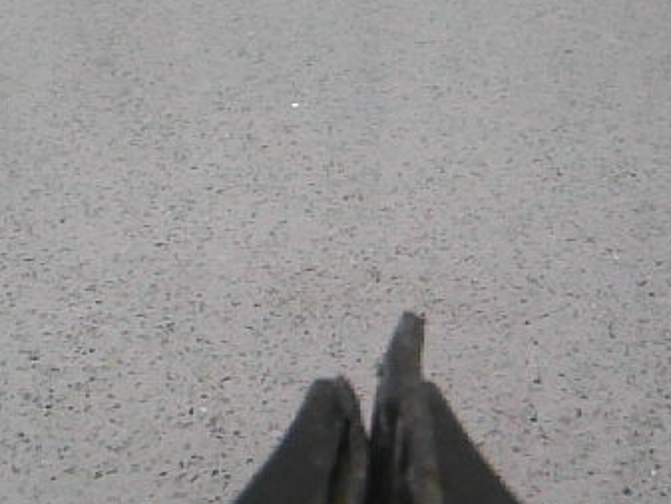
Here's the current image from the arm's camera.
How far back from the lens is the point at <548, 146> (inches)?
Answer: That's 19.7 in.
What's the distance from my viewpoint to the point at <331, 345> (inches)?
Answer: Around 14.8 in.
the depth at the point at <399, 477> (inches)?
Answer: It's 4.0 in away.
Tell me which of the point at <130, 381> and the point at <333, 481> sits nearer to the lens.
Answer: The point at <333, 481>, it seems.
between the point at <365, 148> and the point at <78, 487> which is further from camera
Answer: the point at <365, 148>
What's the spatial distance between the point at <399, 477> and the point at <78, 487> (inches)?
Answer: That's roughly 9.5 in.
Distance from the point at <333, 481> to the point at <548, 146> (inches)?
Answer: That's roughly 16.9 in.
